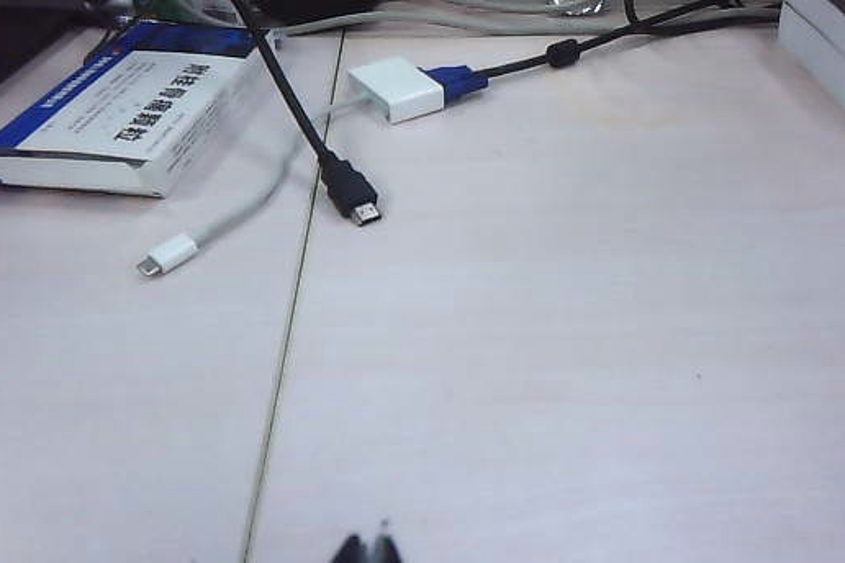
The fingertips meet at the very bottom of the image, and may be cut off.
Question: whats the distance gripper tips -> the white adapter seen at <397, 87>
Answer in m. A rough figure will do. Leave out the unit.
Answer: 0.39

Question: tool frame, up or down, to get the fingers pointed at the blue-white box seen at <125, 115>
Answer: down

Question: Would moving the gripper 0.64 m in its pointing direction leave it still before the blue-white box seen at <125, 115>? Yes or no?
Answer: No

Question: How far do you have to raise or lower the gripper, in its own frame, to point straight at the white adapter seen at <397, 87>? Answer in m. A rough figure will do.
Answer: down: 0.05

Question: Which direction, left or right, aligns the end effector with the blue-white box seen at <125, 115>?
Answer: left

